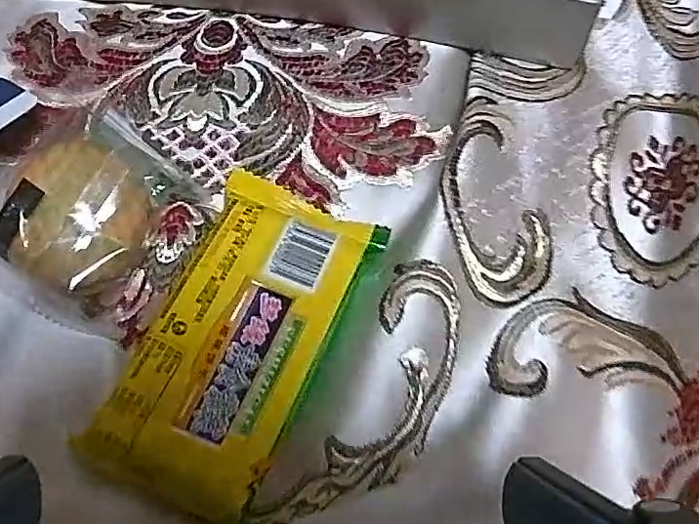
[request] If this photo were rotated a quarter turn anticlockwise, which part would the yellow snack packet at (x=202, y=405) end up in, bottom or top? Answer in JSON.
[reply] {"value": "bottom"}
[request] If the yellow snack packet at (x=202, y=405) must leave the photo by the nearest side, which way does it travel, right or left? Answer in JSON.
[reply] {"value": "left"}
